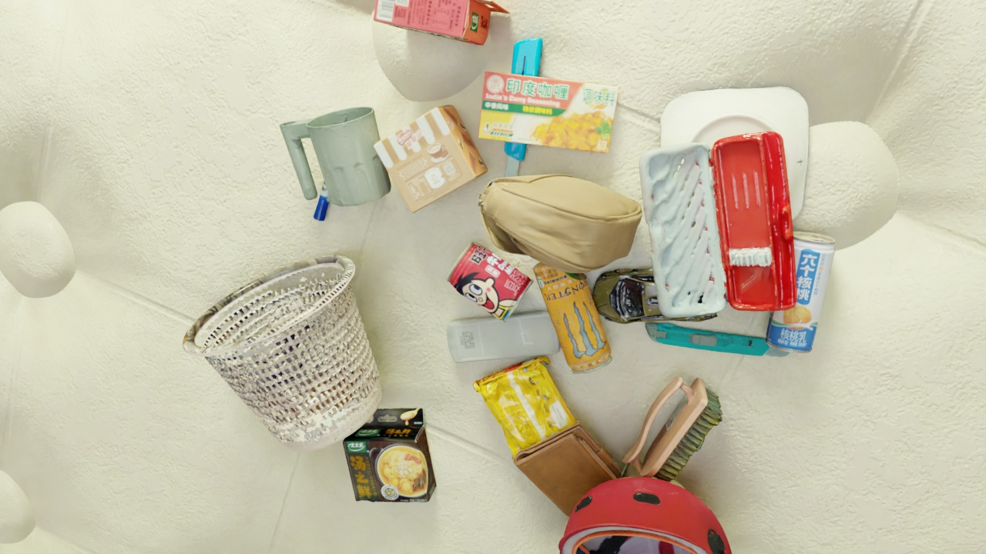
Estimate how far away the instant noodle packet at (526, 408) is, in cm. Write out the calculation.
Edges: (506, 367), (545, 440)
True size ≈ 11.1 cm
Size in pixels = √((545 − 506)² + (440 − 367)²) = 83 px
Focal length ≈ 710 px
Depth = focal length × true size ÷ size in pixels = 710 × 11.1 ÷ 83 = 95.0 cm
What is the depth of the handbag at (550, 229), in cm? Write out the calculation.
Edges: (480, 195), (632, 246)
True size ≈ 17.8 cm
Size in pixels = √((632 − 480)² + (246 − 195)²) = 160 px
Depth = focal length × true size ÷ size in pixels = 710 × 17.8 ÷ 160 = 79.0 cm
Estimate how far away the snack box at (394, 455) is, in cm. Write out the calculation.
Edges: (389, 408), (389, 501)
True size ≈ 13.3 cm
Size in pixels = 501 − 408 = 93 px
Depth = focal length × true size ÷ size in pixels = 710 × 13.3 ÷ 93 = 101.5 cm
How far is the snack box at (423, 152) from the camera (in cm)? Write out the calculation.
Edges: (390, 180), (470, 135)
True size ≈ 11.1 cm
Size in pixels = √((470 − 390)² + (180 − 135)²) = 92 px
Depth = focal length × true size ÷ size in pixels = 710 × 11.1 ÷ 92 = 85.7 cm
